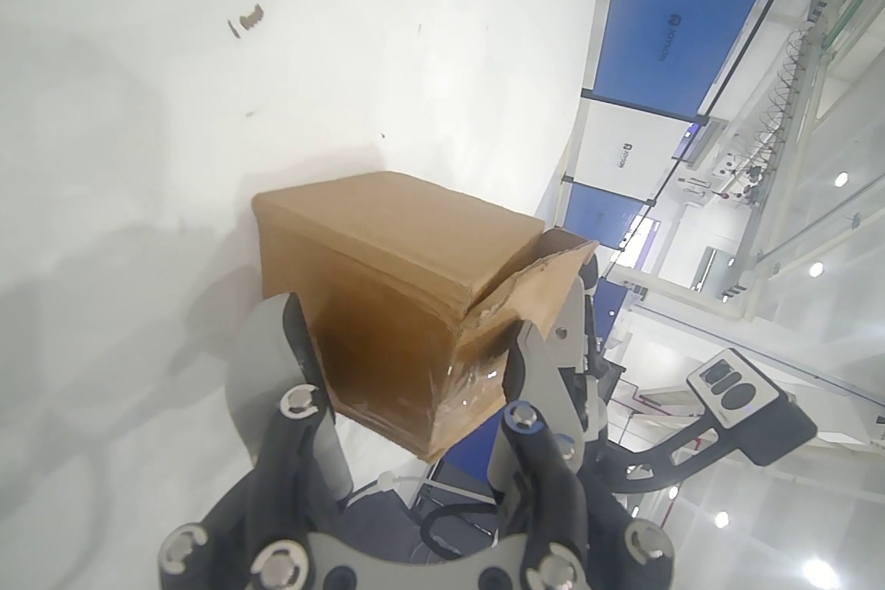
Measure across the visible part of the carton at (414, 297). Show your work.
Physical size ≈ 9.6 cm
Endpoints: (252, 205), (504, 348)
Size in pixels = √((504 − 252)² + (348 − 205)²) = 290 px
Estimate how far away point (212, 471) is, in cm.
15.6
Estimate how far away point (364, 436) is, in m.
0.309
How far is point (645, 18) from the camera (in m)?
2.387
